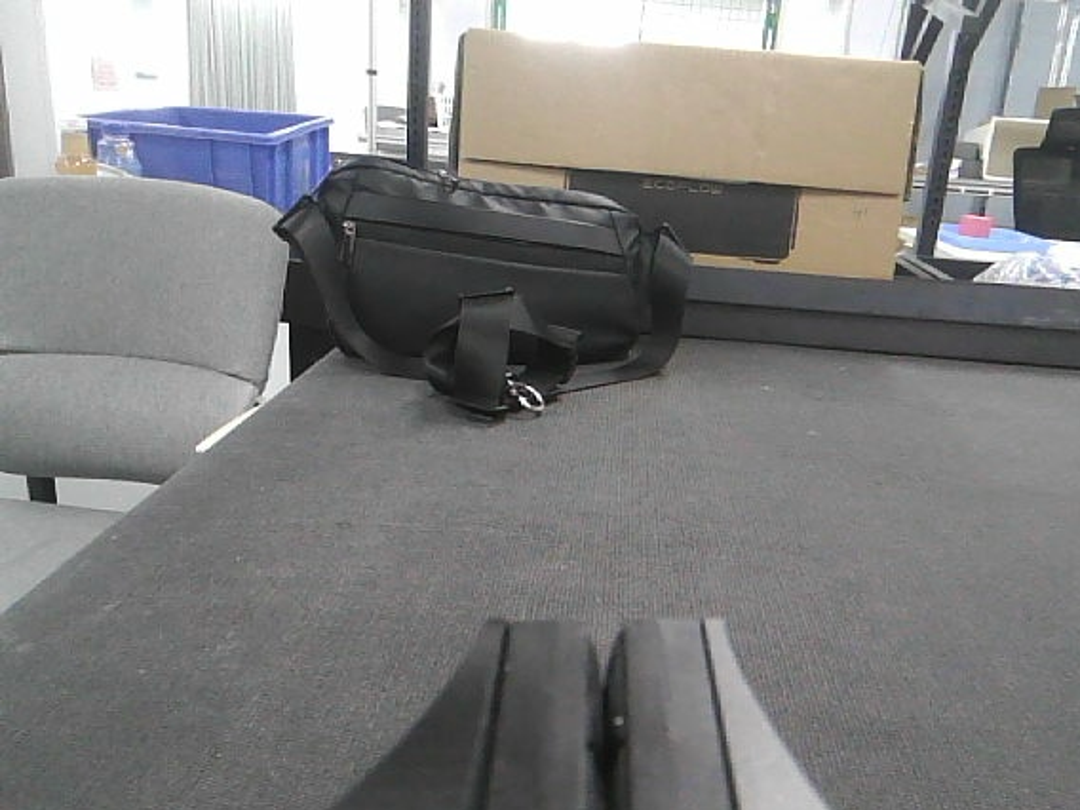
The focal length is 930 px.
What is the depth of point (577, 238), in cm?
83.2
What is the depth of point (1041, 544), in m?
0.55
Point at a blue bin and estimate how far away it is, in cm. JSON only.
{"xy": [212, 151], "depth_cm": 146.6}
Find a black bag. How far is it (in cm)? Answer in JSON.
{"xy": [485, 267], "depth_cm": 81.3}
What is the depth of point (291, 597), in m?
0.44
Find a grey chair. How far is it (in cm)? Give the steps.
Pixel: (124, 324)
Endpoints: (143, 179), (143, 482)
Apparent span = 482 - 179 = 303 px
Physical span ≈ 39.4 cm
Depth = focal length · physical span / apparent span = 930 · 39.4 / 303 = 120.9 cm
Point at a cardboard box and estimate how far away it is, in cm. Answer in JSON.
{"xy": [685, 134], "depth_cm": 93.8}
